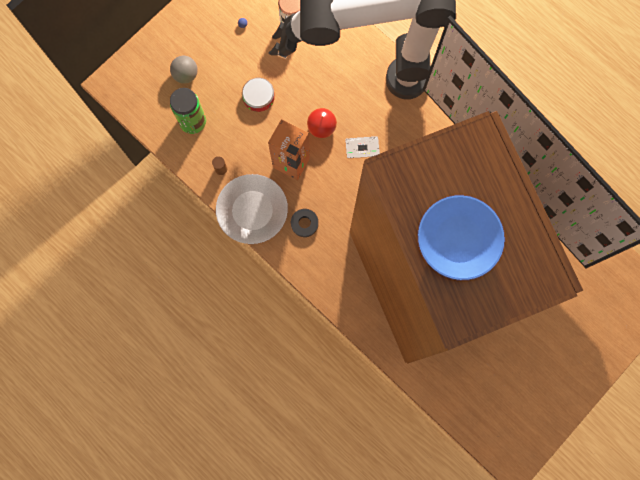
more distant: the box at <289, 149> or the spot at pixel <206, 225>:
The spot at pixel <206, 225>.
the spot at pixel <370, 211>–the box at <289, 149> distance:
0.4 m.
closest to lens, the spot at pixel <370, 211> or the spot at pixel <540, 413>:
The spot at pixel <370, 211>.
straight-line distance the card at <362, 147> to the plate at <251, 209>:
0.3 m.
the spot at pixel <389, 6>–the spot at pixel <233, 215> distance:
0.7 m.
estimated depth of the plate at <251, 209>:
1.9 m.
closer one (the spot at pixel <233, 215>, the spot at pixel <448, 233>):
The spot at pixel <448, 233>.
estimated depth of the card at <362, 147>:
2.0 m.
